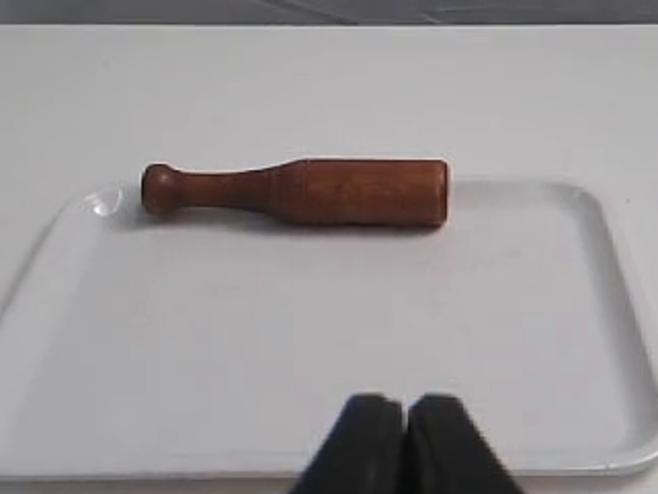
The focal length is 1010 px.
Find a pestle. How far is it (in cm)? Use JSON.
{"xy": [296, 191], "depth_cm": 48.8}
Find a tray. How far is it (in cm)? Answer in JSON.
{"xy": [308, 339], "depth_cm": 42.1}
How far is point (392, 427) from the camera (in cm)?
10.5
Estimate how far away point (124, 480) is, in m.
0.357
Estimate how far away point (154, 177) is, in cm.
49.8
